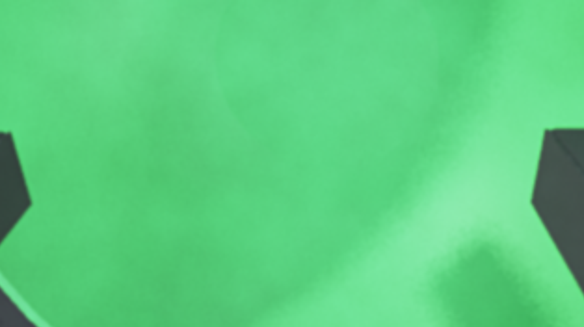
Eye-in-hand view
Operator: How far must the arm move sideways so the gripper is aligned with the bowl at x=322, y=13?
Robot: 10 millimetres right
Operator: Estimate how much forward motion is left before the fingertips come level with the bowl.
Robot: approx. 60 millimetres
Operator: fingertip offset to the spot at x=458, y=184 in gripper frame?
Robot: 51 millimetres right, 31 millimetres down and 41 millimetres forward
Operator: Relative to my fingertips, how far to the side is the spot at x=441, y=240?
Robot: 46 millimetres right
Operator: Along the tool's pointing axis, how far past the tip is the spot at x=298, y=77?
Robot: approx. 59 millimetres
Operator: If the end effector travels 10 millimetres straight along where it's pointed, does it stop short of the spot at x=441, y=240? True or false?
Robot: true
